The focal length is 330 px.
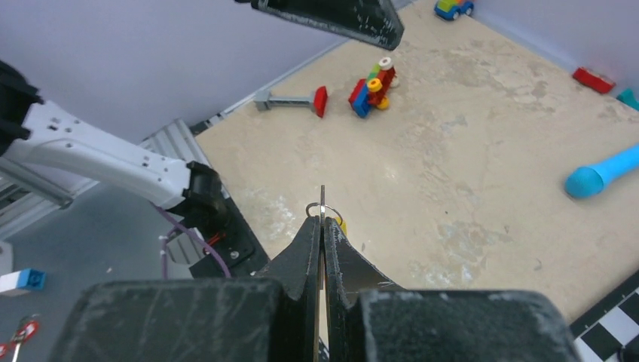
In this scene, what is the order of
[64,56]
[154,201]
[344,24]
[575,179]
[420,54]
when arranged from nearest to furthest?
[344,24] < [154,201] < [575,179] < [64,56] < [420,54]

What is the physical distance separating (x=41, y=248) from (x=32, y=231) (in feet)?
0.183

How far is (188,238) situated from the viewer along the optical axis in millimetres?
613

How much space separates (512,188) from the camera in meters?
0.567

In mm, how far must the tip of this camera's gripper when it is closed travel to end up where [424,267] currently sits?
427

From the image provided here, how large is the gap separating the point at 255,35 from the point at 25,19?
0.388 meters

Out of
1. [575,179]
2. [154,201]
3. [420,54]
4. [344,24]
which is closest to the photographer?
[344,24]

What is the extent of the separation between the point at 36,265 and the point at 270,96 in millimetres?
581

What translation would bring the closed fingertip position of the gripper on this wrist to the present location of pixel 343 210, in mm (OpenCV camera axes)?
(34, 18, 451)

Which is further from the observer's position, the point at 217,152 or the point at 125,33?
the point at 217,152

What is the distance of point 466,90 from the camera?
682 mm

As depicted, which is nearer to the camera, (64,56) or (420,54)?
(64,56)

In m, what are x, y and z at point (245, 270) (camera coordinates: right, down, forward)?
(-0.139, 0.147, 0.567)

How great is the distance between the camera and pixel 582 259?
1.625 ft

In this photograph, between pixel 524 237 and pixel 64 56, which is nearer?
pixel 524 237

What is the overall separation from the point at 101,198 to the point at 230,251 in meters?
0.339

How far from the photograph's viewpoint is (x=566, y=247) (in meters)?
0.507

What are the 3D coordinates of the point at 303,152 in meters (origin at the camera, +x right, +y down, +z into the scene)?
(-0.046, -0.067, 0.673)

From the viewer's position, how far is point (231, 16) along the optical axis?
2.195 feet

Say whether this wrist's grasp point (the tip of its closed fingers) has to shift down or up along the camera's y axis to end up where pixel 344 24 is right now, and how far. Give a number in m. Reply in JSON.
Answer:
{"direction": "up", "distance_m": 0.120}

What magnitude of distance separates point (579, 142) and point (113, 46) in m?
0.866

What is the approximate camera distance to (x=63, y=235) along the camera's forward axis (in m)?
0.661

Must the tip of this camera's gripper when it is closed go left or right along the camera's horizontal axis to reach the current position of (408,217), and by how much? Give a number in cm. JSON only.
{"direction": "right", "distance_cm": 14.7}

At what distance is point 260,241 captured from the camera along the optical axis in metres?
0.595

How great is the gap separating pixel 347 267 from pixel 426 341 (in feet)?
0.192

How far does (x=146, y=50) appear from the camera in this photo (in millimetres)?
625

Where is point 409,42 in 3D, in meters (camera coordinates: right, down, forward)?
(0.201, -0.341, 0.778)
